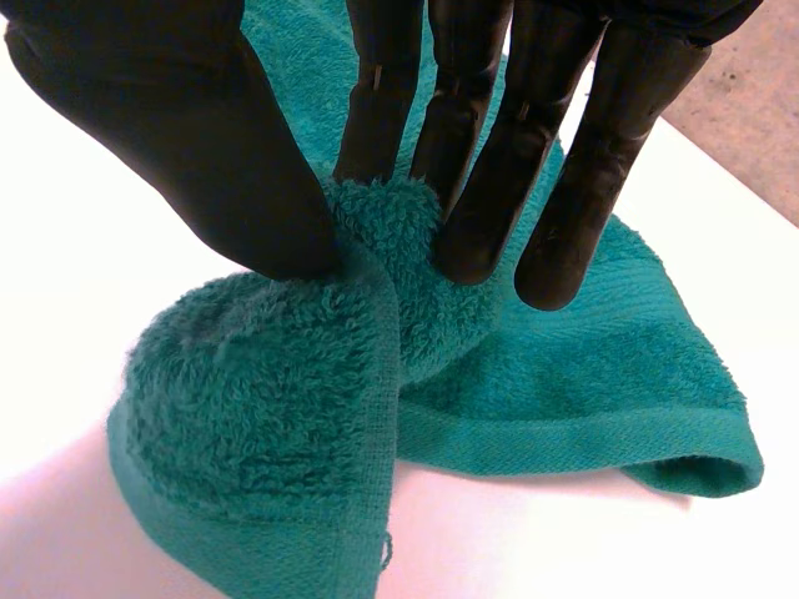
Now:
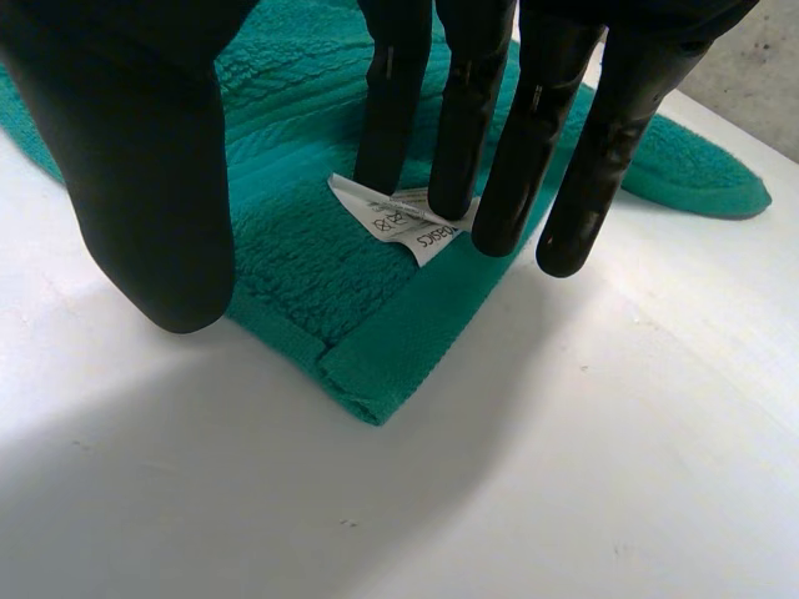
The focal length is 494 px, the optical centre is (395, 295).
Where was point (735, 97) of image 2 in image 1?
[701, 121]
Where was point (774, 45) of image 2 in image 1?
[739, 76]
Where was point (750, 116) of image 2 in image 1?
[713, 140]
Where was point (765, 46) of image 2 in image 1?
[731, 77]
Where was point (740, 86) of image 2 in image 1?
[706, 111]
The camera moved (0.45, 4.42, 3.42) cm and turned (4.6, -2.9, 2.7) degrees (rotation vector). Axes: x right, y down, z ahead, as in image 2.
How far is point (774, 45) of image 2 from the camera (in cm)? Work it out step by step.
Match in image 1: (739, 76)
Lens distortion: small
Corrected for the turn = (739, 76) rotated by (-4.6, 2.9, -2.7) degrees = (755, 99)
Parallax in y = 99 − 45 = 54 px
Pixels from centre = 99 − 295 = -196 px
Depth = (focal length × move down − pixels from centre × move ahead) / parallax = (494 × 4.42 − (-196) × 3.42) / 54 = (2183.48 − (-670.32)) / 54 = 2853.8 / 54 = 52.8 cm
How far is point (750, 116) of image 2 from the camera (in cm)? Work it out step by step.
Match in image 1: (713, 140)
Lens distortion: small
Corrected for the turn = (713, 140) rotated by (-4.6, 2.9, -2.7) degrees = (735, 163)
Parallax in y = 163 − 116 = 47 px
Pixels from centre = 163 − 295 = -132 px
Depth = (focal length × move down − pixels from centre × move ahead) / parallax = (494 × 4.42 − (-132) × 3.42) / 47 = (2183.48 − (-451.44)) / 47 = 2634.92 / 47 = 56.1 cm
